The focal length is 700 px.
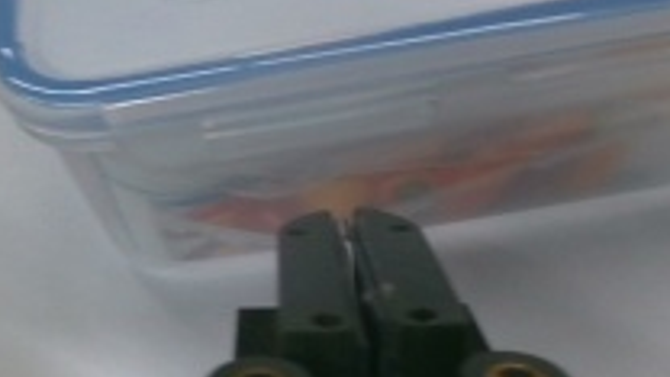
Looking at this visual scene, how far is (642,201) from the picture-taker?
0.176 metres

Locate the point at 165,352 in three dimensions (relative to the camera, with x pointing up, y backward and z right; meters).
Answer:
(-0.036, -0.151, -0.038)

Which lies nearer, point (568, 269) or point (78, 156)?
point (78, 156)

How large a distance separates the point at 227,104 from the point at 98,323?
7.2 cm

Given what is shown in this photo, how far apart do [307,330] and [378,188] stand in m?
0.065

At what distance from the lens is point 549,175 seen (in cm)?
15.7

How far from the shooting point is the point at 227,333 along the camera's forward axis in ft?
0.505

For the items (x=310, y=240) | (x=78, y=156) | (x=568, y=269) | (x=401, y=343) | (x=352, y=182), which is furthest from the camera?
(x=568, y=269)

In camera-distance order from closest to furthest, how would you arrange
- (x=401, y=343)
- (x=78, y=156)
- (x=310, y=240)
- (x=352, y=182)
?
(x=401, y=343) < (x=310, y=240) < (x=78, y=156) < (x=352, y=182)

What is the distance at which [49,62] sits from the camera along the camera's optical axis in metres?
0.111

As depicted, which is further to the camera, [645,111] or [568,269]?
[568,269]

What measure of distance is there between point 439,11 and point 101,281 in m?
0.099

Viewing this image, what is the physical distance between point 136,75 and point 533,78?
0.066 m

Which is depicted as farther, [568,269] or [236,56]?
[568,269]

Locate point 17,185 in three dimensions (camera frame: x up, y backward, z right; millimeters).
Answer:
(1, -177, -83)

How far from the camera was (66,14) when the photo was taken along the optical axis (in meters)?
0.118

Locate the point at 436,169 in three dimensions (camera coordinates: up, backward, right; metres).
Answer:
(0.004, -0.143, 0.020)

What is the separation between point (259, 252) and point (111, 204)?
40 millimetres

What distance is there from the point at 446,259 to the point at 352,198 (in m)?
0.038

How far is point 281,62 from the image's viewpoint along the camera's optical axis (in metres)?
0.109

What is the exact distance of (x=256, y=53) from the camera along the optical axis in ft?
0.361

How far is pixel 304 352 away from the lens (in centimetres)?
7.6

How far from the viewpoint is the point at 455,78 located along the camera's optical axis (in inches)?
4.61
